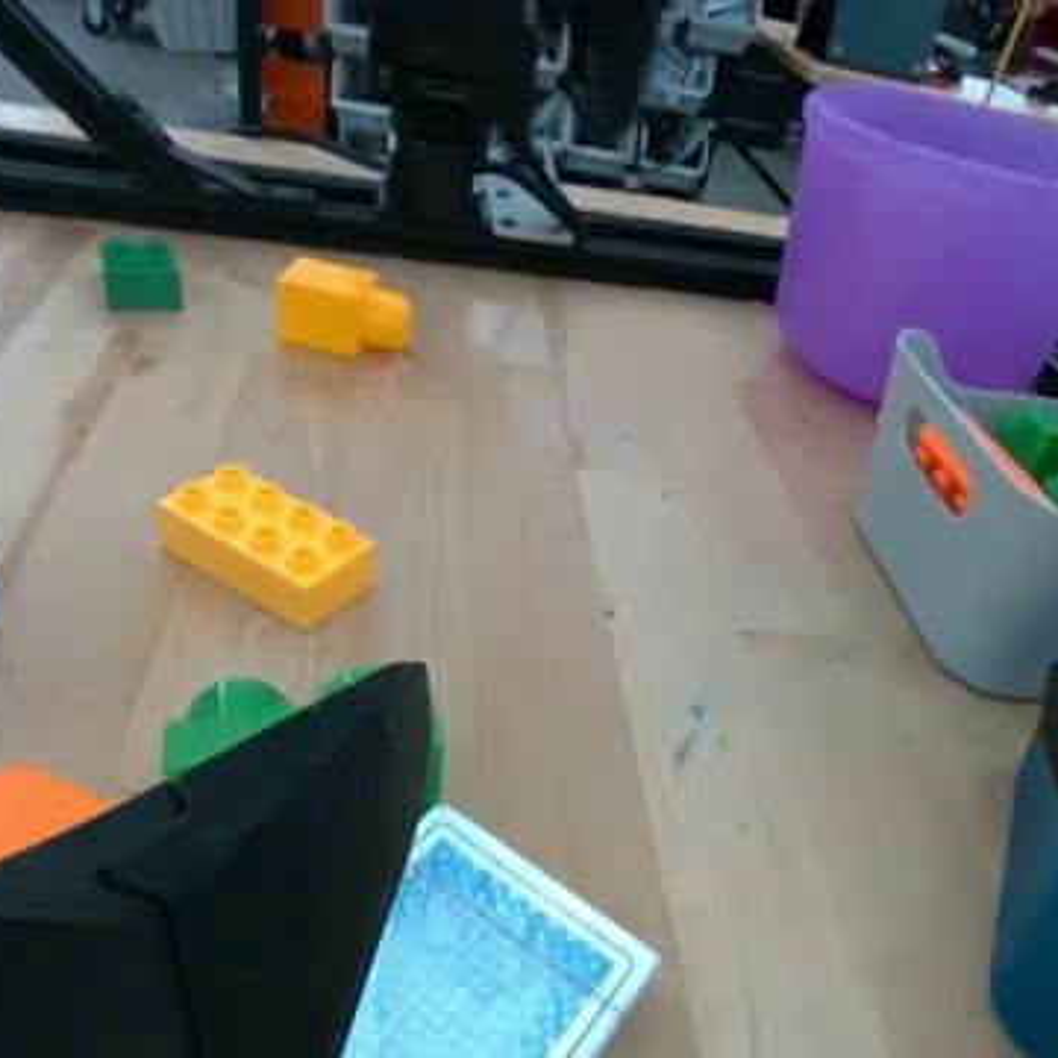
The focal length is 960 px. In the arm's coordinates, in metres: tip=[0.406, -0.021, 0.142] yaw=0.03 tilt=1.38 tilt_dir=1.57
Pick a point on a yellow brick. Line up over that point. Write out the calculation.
Yellow brick: at (242, 530)
Spot straight below the gripper: below the image
Gap right in the image ≈ -0.122 m
Gap up in the image ≈ 0.172 m
Image right, in the arm's axes = (cos(yaw), sin(yaw)) = (cos(0.03), sin(0.03)) = (1.000, 0.030)
Image up, in the arm's axes = (-sin(yaw), cos(yaw)) = (-0.030, 1.000)
Move = gap right · image right + gap up · image up = -0.122 · (1.000, 0.030) + 0.172 · (-0.030, 1.000) = (-0.127, 0.168) m
New position = tip + move = (0.406, -0.021) + (-0.127, 0.168) = (0.279, 0.147) m
Length of the move = √((-0.127)² + 0.168²) = 0.211 m
Lined up already (within 0.02 m)? 0.211 ≥ 0.02, so no
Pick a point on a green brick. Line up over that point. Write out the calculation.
Green brick: at (139, 260)
Spot straight below the gripper: below the image
Gap right in the image ≈ -0.232 m
Gap up in the image ≈ 0.352 m
Image right, in the arm's axes = (cos(yaw), sin(yaw)) = (cos(0.03), sin(0.03)) = (1.000, 0.030)
Image up, in the arm's axes = (-sin(yaw), cos(yaw)) = (-0.030, 1.000)
Move = gap right · image right + gap up · image up = -0.232 · (1.000, 0.030) + 0.352 · (-0.030, 1.000) = (-0.243, 0.345) m
New position = tip + move = (0.406, -0.021) + (-0.243, 0.345) = (0.163, 0.324) m
Length of the move = √((-0.243)² + 0.345²) = 0.422 m
Lined up already (within 0.02 m)? 0.422 ≥ 0.02, so no
